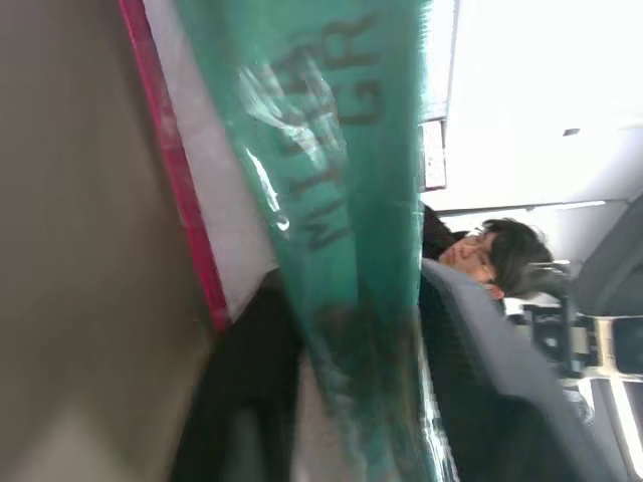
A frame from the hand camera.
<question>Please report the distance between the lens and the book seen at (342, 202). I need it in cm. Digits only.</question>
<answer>6.9</answer>
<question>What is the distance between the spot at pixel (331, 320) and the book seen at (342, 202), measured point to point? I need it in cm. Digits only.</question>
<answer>2.3</answer>
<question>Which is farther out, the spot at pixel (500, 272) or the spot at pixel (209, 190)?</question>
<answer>spot at pixel (500, 272)</answer>
